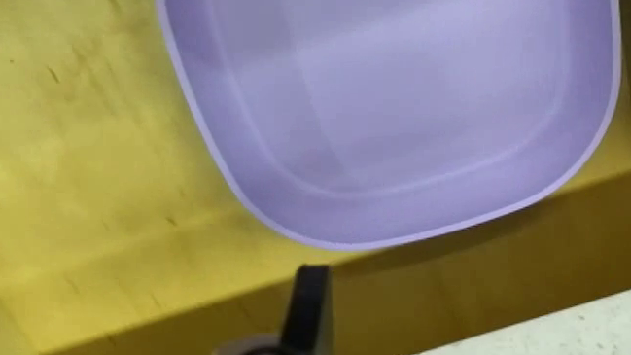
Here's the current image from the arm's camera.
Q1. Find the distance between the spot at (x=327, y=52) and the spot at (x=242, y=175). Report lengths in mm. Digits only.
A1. 69

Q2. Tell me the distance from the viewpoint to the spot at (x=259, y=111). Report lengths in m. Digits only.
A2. 0.338

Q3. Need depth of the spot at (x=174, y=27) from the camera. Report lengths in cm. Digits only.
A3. 31.1

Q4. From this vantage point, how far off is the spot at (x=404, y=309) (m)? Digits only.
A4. 0.384

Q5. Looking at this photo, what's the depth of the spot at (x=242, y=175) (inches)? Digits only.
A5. 13.3

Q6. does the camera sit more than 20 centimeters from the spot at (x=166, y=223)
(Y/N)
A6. Y

